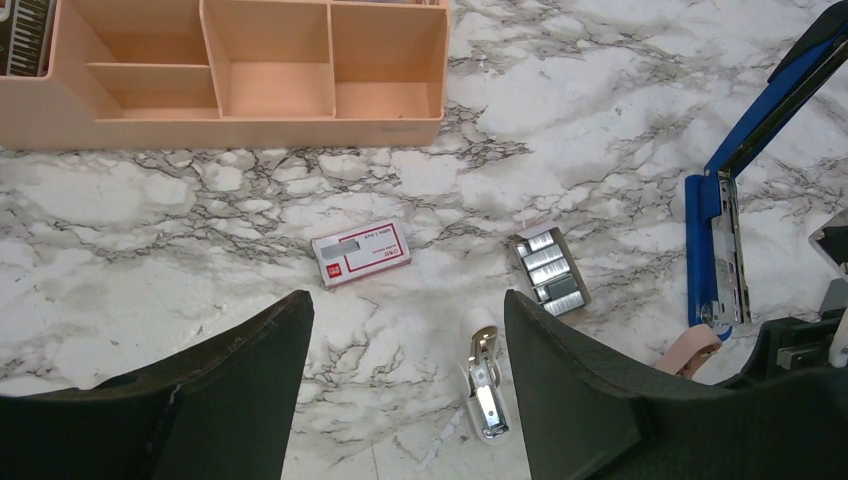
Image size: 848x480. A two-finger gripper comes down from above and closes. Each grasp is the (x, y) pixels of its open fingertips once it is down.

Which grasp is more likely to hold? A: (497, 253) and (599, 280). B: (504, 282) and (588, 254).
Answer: B

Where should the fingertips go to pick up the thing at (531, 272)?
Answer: [[515, 282], [579, 257]]

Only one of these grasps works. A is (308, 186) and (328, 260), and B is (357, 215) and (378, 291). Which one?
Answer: B

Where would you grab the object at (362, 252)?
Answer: [[351, 219], [373, 290]]

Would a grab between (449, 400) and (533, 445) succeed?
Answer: No

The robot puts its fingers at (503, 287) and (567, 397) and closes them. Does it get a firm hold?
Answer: No

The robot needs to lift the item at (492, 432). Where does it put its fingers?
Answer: [[458, 311], [518, 427]]

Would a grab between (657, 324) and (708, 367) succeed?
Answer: Yes

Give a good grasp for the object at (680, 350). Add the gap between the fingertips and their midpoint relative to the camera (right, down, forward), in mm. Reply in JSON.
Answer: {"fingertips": [[655, 374], [704, 322]], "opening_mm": 60, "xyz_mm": [187, 76, 318]}

